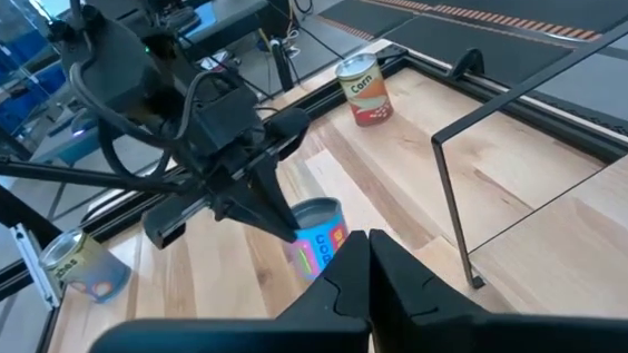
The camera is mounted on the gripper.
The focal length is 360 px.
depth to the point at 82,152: 1045 mm
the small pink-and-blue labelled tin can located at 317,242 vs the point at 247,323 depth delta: 303 mm
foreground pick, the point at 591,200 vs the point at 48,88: the point at 591,200
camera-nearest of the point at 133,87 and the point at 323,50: the point at 133,87
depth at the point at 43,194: 3335 mm
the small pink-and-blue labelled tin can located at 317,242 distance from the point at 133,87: 198 mm
